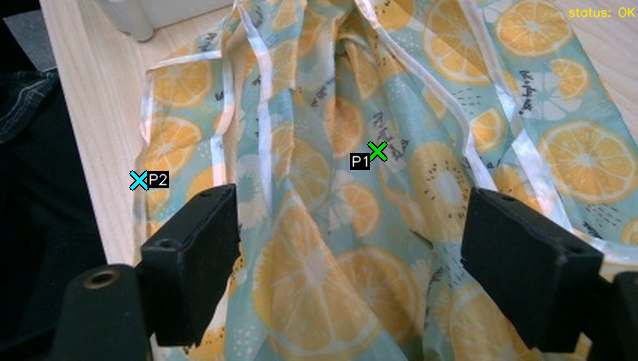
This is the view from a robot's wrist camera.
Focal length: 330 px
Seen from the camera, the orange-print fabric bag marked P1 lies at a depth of 199 mm.
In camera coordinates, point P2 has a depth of 200 mm.
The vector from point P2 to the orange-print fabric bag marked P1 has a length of 146 mm.
